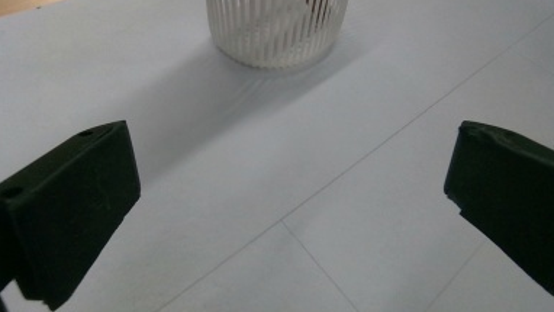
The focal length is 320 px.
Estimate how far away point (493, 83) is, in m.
0.288
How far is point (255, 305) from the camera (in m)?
0.174
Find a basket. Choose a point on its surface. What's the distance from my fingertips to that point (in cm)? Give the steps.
Where the fingertips would meet: at (283, 147), depth: about 10.8 cm
Basket: at (277, 23), depth: about 23.1 cm
Forward = object depth - fingertip depth = 23.1 - 10.8 = 12.3 cm
Right of the fingertips: about 0.1 cm
Down from the fingertips: about -9.7 cm
Straight-line distance = sqrt(forward^2 + right^2 + down^2) = sqrt(12.3^2 + 0.1^2 + (-9.7)^2) = 15.7 cm
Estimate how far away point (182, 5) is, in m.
0.312
